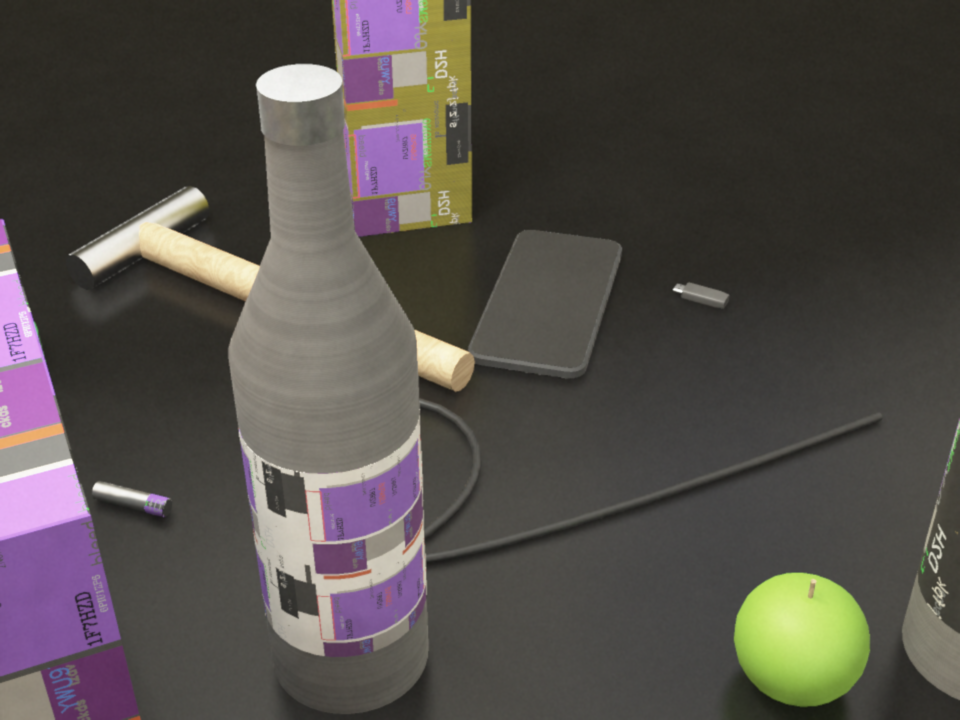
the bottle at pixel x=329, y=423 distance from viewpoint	51.9 cm
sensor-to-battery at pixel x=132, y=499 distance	72.8 cm
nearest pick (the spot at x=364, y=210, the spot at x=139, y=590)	the spot at x=139, y=590
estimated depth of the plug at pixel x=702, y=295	88.7 cm
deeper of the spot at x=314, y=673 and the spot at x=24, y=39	the spot at x=24, y=39
